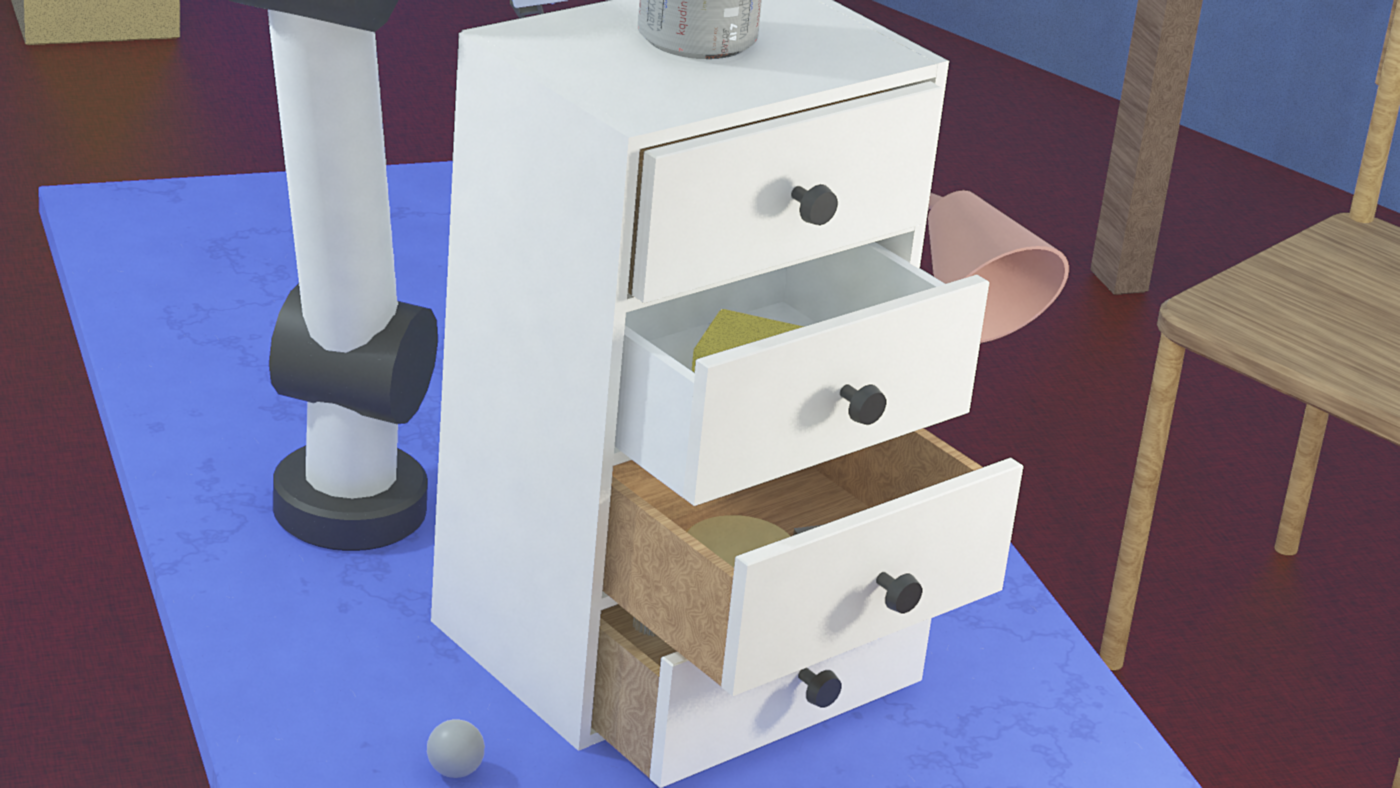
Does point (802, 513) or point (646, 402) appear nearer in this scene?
point (646, 402)

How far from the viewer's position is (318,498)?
2.131 metres

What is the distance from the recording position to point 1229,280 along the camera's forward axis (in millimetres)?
3044

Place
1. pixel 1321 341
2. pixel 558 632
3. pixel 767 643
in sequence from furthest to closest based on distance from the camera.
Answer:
1. pixel 1321 341
2. pixel 558 632
3. pixel 767 643

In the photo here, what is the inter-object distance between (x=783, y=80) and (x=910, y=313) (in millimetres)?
175

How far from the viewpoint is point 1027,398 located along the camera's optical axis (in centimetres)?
372.7

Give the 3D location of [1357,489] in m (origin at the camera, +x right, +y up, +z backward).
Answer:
(0.855, -0.124, -3.591)

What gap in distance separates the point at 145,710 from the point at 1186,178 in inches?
83.25

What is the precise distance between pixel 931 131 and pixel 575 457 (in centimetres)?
32.6

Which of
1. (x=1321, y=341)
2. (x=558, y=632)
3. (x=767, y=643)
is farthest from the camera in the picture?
(x=1321, y=341)

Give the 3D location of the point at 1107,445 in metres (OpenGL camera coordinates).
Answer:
(0.537, -0.068, -3.634)

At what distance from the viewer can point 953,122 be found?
14.841 ft

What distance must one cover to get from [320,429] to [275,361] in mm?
67

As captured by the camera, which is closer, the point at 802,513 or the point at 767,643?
the point at 767,643

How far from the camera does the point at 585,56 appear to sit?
1.816m

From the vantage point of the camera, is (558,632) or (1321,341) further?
(1321,341)

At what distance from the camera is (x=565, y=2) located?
483.5 centimetres

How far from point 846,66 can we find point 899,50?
5.2cm

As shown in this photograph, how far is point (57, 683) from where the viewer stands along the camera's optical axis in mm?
2979

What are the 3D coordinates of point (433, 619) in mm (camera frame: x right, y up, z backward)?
(-199, -168, -2058)

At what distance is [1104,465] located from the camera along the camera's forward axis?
3588 millimetres

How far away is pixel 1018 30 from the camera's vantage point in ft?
15.651

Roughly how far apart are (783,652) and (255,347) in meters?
0.769
